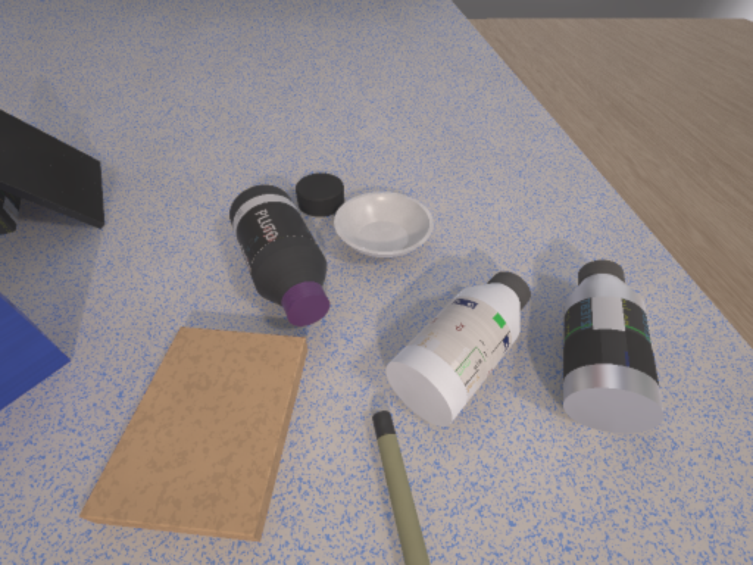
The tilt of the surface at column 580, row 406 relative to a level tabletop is 90°.
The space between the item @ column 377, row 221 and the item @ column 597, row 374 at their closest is 11 centimeters.
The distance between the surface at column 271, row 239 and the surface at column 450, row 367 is 15 centimeters.
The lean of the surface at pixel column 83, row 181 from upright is 38°.
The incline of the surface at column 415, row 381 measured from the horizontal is 90°.
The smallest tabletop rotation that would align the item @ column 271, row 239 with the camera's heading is 28°.
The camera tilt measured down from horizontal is 48°.
